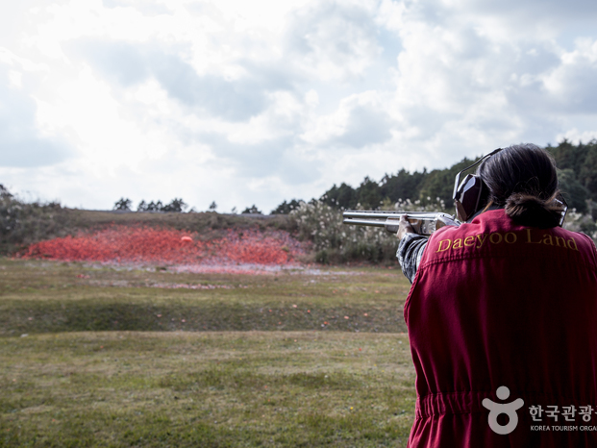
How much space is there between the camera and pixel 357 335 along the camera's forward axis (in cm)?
956

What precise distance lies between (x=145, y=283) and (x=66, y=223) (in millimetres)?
14371

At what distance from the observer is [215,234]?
1013 inches

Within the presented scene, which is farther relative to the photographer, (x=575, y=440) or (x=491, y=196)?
(x=491, y=196)

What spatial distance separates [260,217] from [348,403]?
78.9 feet

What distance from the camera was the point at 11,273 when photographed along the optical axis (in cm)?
1492

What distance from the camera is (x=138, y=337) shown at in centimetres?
893

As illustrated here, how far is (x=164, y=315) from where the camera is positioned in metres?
10.6

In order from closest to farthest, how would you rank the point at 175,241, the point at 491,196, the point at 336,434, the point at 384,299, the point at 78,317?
the point at 491,196 → the point at 336,434 → the point at 78,317 → the point at 384,299 → the point at 175,241

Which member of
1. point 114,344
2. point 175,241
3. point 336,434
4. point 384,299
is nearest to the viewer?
point 336,434

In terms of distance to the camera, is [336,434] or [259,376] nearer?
[336,434]

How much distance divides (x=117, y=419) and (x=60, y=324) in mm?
5957

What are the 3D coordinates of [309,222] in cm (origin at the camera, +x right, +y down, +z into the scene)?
(58, -8, 2650)

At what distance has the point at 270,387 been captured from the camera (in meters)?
5.74

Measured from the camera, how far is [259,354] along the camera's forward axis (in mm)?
7629

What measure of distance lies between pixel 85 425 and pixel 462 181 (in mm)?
4270

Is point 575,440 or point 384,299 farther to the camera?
point 384,299

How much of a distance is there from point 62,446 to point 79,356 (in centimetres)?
366

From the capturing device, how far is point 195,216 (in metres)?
28.2

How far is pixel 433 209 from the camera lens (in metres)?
24.4

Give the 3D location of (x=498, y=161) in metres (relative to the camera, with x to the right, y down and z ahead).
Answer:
(0.73, -0.23, 1.77)

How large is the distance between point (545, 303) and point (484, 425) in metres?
0.41

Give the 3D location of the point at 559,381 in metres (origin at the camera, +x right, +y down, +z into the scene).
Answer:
(0.79, 0.48, 1.48)
